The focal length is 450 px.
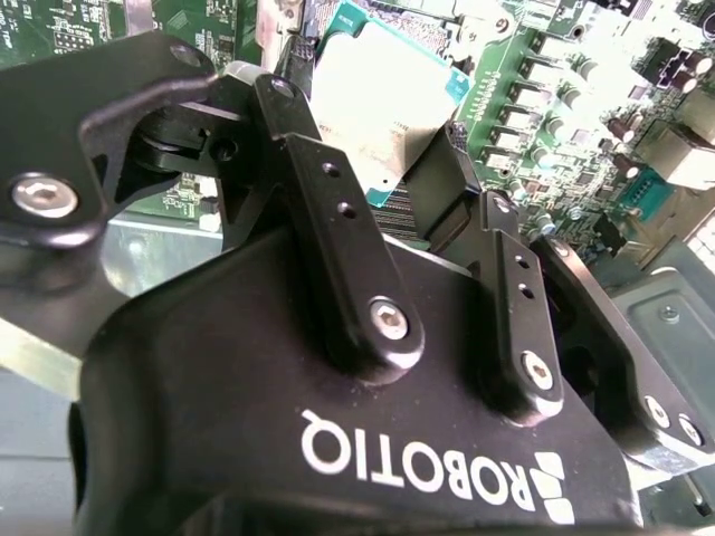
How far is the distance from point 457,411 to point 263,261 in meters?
0.041

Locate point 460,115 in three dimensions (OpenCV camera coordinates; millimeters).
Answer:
(47, -67, 197)

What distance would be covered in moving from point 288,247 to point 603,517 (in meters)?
0.070

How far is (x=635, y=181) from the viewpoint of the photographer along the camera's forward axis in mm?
227

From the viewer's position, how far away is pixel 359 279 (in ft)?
0.243

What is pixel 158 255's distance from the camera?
20.7 centimetres

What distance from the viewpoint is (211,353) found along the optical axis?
0.061 m

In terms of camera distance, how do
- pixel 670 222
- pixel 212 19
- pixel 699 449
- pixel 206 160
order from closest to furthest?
pixel 699 449 < pixel 206 160 < pixel 212 19 < pixel 670 222

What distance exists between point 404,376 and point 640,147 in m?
0.205

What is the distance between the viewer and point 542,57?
0.592 feet

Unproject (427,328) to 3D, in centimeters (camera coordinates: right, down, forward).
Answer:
(1.3, 1.2, 8.3)

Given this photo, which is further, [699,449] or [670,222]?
[670,222]

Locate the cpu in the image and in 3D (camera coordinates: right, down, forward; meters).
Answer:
(373, 107), at (0.006, -0.054, 0.150)

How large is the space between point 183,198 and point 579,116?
191mm

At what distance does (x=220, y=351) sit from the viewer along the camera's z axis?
6.2cm

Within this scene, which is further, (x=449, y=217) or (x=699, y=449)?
(x=449, y=217)

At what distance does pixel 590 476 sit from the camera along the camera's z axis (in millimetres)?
77

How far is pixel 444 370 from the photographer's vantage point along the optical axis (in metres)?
0.078
